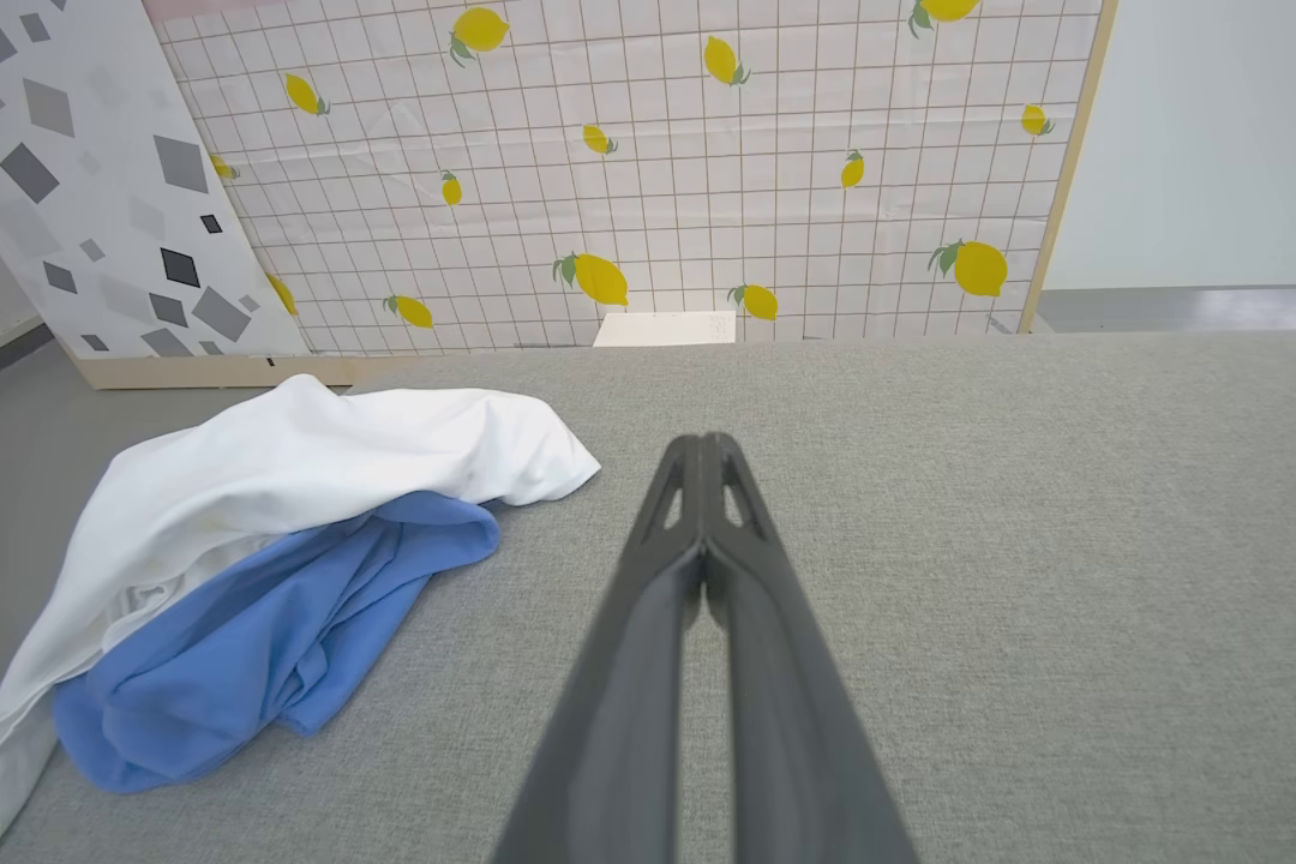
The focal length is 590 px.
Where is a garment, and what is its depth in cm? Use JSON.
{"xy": [257, 655], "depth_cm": 20.8}
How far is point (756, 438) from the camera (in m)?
0.342
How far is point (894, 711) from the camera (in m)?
0.210
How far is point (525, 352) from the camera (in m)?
0.469
